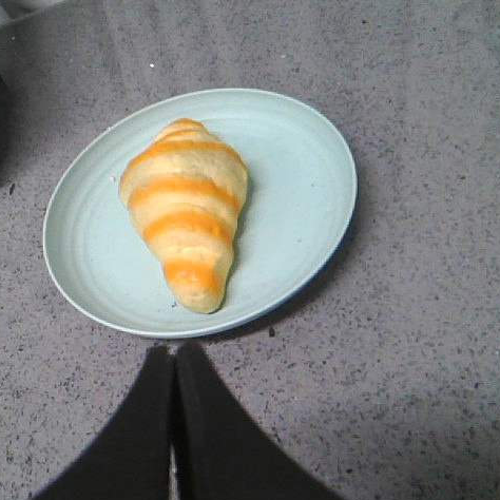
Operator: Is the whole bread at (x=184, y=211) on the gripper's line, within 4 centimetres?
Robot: Yep
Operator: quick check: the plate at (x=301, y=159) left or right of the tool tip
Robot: Right
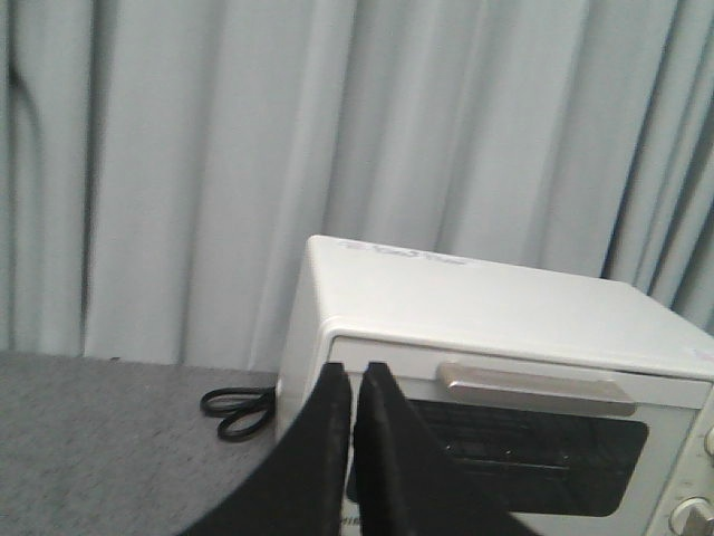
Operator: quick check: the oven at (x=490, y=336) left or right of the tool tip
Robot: Right
